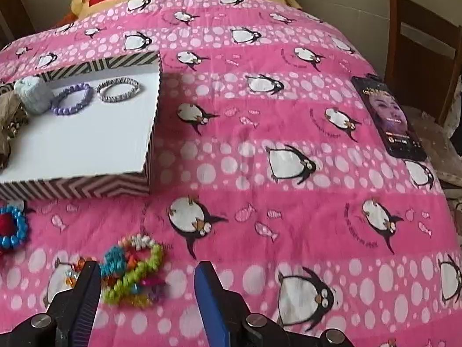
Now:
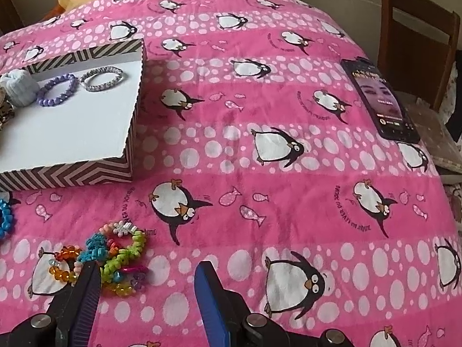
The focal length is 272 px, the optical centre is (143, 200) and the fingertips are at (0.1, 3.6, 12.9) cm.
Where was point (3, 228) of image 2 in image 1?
[18, 237]
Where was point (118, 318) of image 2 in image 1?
[135, 329]
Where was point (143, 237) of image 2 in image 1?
[161, 251]
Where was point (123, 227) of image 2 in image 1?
[141, 241]
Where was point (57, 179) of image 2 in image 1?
[74, 190]
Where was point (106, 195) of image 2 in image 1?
[123, 208]
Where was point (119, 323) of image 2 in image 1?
[136, 334]
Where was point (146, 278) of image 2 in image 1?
[163, 291]
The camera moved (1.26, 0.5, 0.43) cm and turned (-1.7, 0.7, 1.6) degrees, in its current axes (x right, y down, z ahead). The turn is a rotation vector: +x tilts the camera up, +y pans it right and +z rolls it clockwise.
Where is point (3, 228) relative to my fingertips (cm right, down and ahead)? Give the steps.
In image 1: (18, 237)
Lens distortion: too large to triangulate
Depth by eye ≈ 24.4 cm
Right of the camera ≈ -13.9 cm
Down from the camera ≈ 2.8 cm
From the fingertips = (right, down, depth) - fingertips = (-13.9, 2.8, 24.4) - (0.1, 3.6, 12.9) = (-14.0, -0.8, 11.5) cm
Between the fingers? no
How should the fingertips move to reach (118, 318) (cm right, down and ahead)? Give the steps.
In image 1: (135, 329)
Lens distortion: too large to triangulate
Depth by eye ≈ 18.8 cm
Right of the camera ≈ -1.8 cm
Down from the camera ≈ 8.7 cm
From the fingertips = (right, down, depth) - fingertips = (-1.8, 8.7, 18.8) - (0.1, 3.6, 12.9) = (-1.9, 5.1, 5.9) cm
Between the fingers? no
